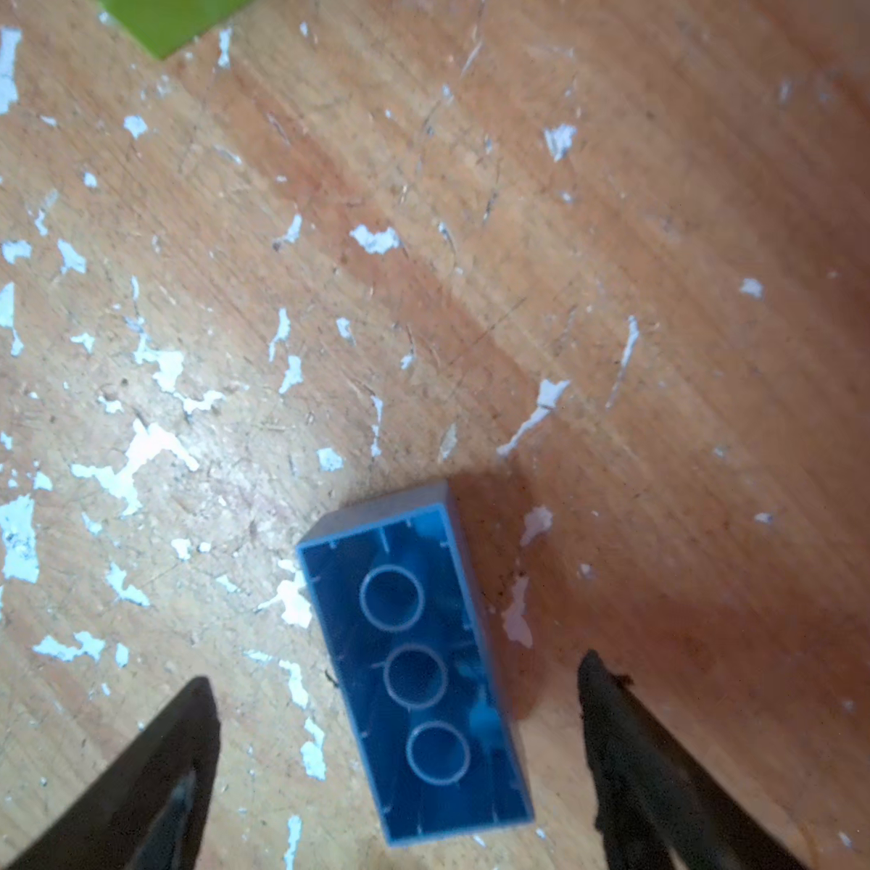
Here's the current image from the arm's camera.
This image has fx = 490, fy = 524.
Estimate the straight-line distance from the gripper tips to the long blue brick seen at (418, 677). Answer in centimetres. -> Roughly 0.5 centimetres.
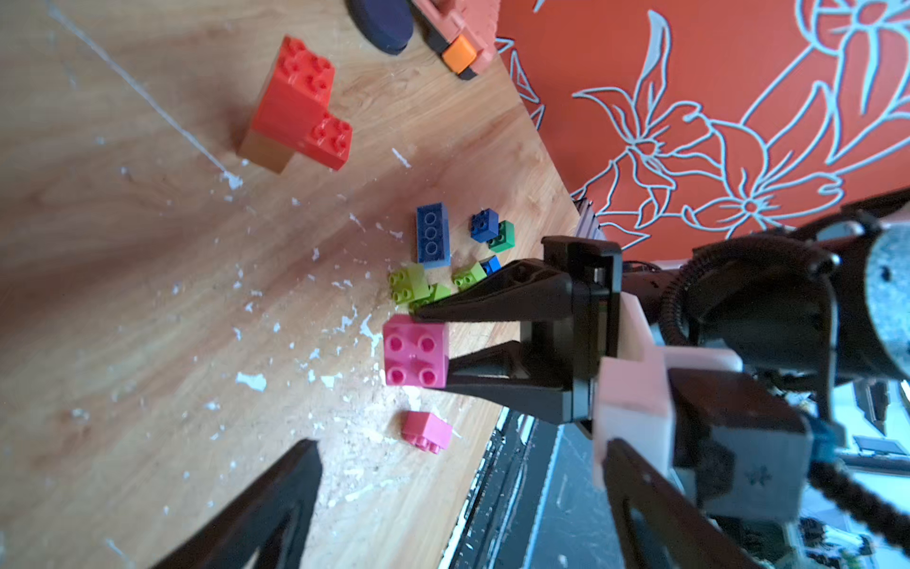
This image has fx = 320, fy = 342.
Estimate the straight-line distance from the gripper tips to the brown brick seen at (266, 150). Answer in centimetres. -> Roughly 24.9 centimetres.
